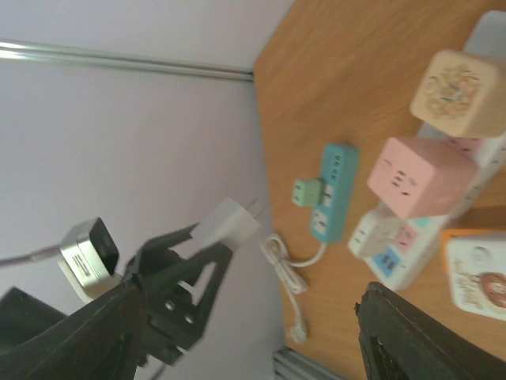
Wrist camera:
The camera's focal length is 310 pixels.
Going straight from the pink cube at (421,177) to the beige cube at (459,98) covers 69 millimeters.
To fit around the pink cube at (421,177), the fingers should spread 83 millimeters.
